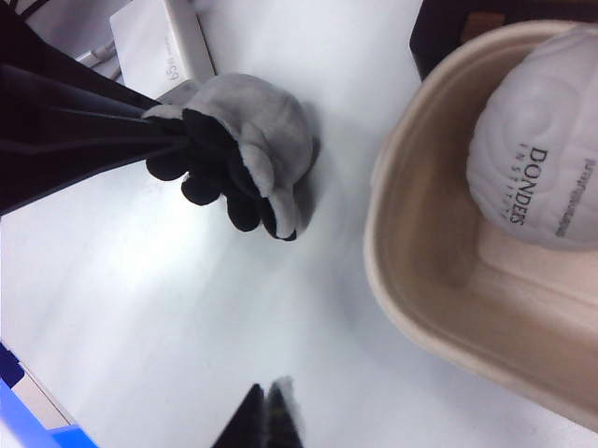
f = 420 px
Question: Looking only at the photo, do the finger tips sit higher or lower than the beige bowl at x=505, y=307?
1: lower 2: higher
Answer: 1

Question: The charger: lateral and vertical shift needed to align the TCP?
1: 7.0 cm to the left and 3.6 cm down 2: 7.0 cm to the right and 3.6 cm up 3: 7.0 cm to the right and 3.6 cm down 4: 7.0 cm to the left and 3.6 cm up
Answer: 4

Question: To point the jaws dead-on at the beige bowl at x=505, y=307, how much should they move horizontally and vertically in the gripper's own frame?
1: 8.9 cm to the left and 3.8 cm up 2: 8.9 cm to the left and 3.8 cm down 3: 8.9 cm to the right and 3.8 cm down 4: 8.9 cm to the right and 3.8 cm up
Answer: 3

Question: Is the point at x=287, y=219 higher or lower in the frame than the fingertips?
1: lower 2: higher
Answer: 2

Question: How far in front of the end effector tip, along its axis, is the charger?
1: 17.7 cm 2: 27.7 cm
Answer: 1

